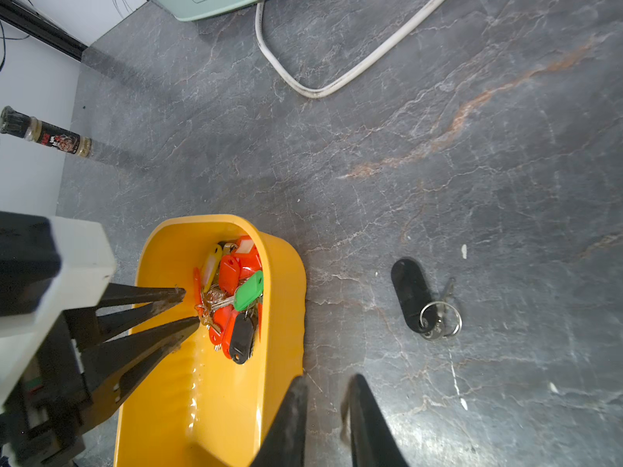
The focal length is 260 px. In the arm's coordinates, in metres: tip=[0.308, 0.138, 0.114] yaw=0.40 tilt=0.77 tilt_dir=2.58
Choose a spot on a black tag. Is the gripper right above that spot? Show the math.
Black tag: pixel (413, 299)
Spot straight below the gripper: (403, 328)
Gap right in the image ≈ 0.009 m
Gap up in the image ≈ 0.019 m
Image right, in the arm's axes = (cos(yaw), sin(yaw)) = (cos(0.40), sin(0.40)) = (0.921, 0.389)
Image up, in the arm's axes = (-sin(yaw), cos(yaw)) = (-0.389, 0.921)
Move = gap right × image right + gap up × image up = 0.009 × (0.921, 0.389) + 0.019 × (-0.389, 0.921) = (0.001, 0.021) m
New position = tip + move = (0.308, 0.138) + (0.001, 0.021) = (0.309, 0.159) m
Length of the move = √(0.001² + 0.021²) = 0.021 m
Lined up (within 0.02 m)? 0.021 ≥ 0.02, so no
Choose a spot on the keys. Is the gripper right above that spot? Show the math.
Keys: pixel (237, 299)
Spot straight below the gripper: (403, 328)
Gap right in the image ≈ -0.146 m
Gap up in the image ≈ 0.013 m
Image right, in the arm's axes = (cos(yaw), sin(yaw)) = (cos(0.40), sin(0.40)) = (0.921, 0.389)
Image up, in the arm's axes = (-sin(yaw), cos(yaw)) = (-0.389, 0.921)
Move = gap right × image right + gap up × image up = -0.146 × (0.921, 0.389) + 0.013 × (-0.389, 0.921) = (-0.140, -0.045) m
New position = tip + move = (0.308, 0.138) + (-0.140, -0.045) = (0.168, 0.093) m
Length of the move = √((-0.140)² + (-0.045)²) = 0.147 m
Lined up (within 0.02 m)? 0.147 ≥ 0.02, so no
